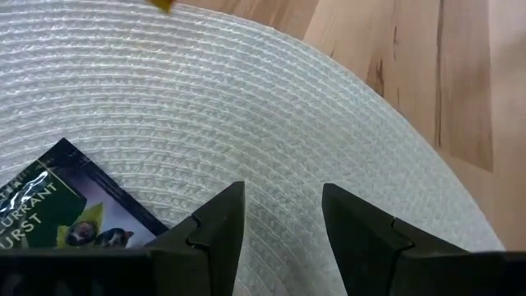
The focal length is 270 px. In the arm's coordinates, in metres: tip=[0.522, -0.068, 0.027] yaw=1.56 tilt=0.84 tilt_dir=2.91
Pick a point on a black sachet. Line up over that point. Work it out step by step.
Black sachet: pixel (57, 209)
Spot straight below the gripper: (282, 203)
Offset right in the image: about -0.087 m
Offset up in the image: about -0.008 m
Image right, in the arm's axes = (cos(yaw), sin(yaw)) = (cos(1.56), sin(1.56)) = (0.011, 1.000)
Image up, in the arm's axes = (-sin(yaw), cos(yaw)) = (-1.000, 0.011)
Move = offset right * image right + offset up * image up = -0.087 * (0.011, 1.000) + (-0.008) * (-1.000, 0.011) = (0.007, -0.087) m
New position = tip + move = (0.522, -0.068) + (0.007, -0.087) = (0.529, -0.155) m
Length of the move = sqrt(0.007^2 + (-0.087)^2) = 0.087 m
Lined up before the move (within 0.02 m)? 0.087 >= 0.02, so no
